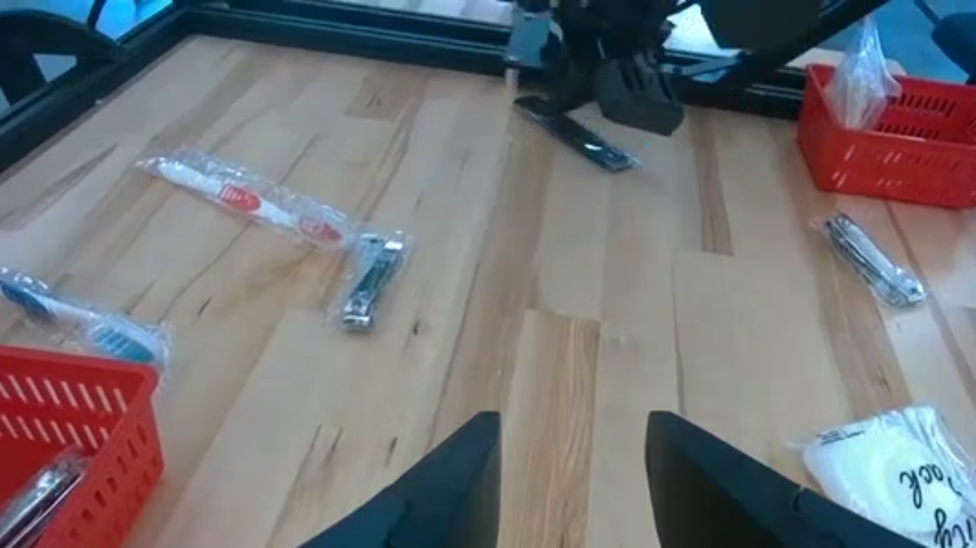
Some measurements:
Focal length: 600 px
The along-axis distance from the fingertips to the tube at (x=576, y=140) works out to 40.5 cm.
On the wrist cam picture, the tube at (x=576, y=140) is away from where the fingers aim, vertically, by 4.0 cm up.
